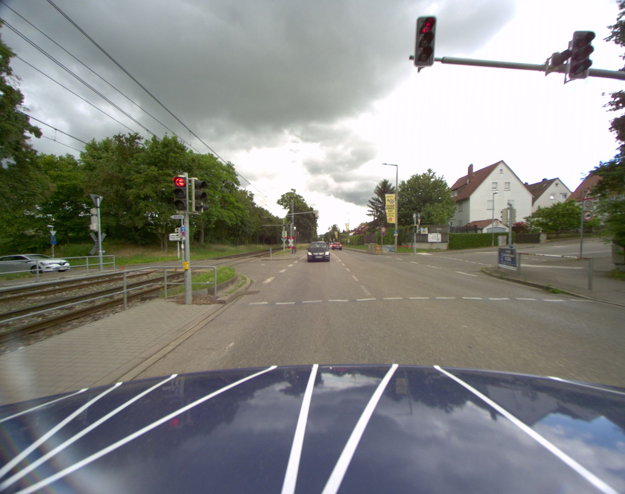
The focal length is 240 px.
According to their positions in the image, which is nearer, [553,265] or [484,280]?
[484,280]

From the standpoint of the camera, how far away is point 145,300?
7542 mm

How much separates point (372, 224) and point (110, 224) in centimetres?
4362

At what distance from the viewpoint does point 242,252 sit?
1615 inches

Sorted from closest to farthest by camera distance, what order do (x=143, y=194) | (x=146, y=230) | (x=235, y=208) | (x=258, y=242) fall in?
(x=143, y=194)
(x=146, y=230)
(x=235, y=208)
(x=258, y=242)

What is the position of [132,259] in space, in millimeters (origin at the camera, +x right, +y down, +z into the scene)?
(-19102, 1285, 25346)

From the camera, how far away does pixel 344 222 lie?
75.0 meters

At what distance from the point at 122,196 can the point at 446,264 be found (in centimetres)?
3437

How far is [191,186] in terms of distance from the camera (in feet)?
18.6

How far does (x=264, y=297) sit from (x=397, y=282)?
5.03 metres

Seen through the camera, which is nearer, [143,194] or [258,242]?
[143,194]

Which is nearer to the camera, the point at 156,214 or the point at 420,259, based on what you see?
the point at 420,259

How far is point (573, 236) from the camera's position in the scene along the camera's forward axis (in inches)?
1045

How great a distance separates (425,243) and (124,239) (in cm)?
3852

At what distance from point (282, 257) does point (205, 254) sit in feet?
42.2

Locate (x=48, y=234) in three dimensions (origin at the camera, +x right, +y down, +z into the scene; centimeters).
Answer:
(-2976, -140, 2706)

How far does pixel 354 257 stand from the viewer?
2182cm

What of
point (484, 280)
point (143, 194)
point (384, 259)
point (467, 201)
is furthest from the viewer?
point (467, 201)

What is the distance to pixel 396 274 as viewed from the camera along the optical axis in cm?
1104

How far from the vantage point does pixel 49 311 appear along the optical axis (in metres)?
6.27

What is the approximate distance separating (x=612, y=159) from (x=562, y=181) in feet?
202

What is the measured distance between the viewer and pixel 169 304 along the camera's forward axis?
632 cm

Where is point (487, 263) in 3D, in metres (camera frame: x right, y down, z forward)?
(11.26, 1.06, 14.88)
